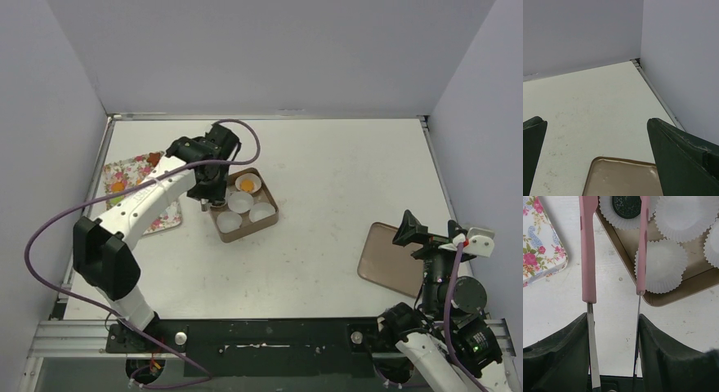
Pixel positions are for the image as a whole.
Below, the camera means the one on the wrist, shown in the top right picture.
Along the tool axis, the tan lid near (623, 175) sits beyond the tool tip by 4 centimeters.
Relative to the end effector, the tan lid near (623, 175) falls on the right.
